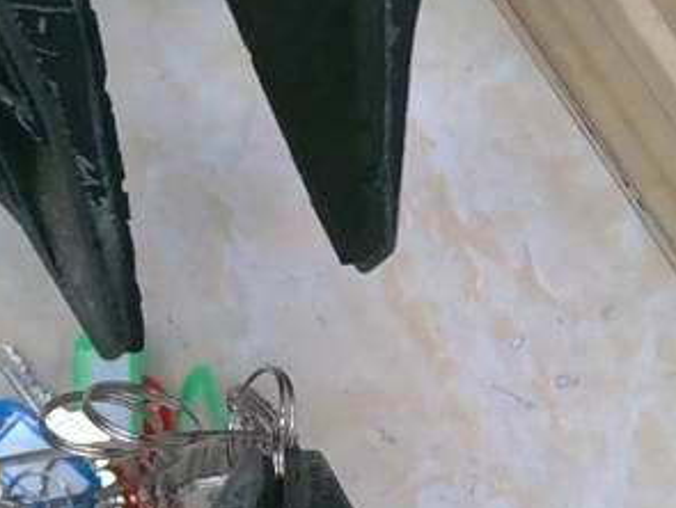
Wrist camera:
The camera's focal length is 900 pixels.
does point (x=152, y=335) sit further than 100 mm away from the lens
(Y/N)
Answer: Y
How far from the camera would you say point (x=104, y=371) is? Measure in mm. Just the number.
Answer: 288
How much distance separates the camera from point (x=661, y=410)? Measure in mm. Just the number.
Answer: 364
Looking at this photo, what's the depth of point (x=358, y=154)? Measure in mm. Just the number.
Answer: 159
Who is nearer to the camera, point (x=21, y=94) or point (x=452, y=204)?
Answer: point (x=21, y=94)
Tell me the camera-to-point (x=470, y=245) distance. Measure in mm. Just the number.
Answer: 358
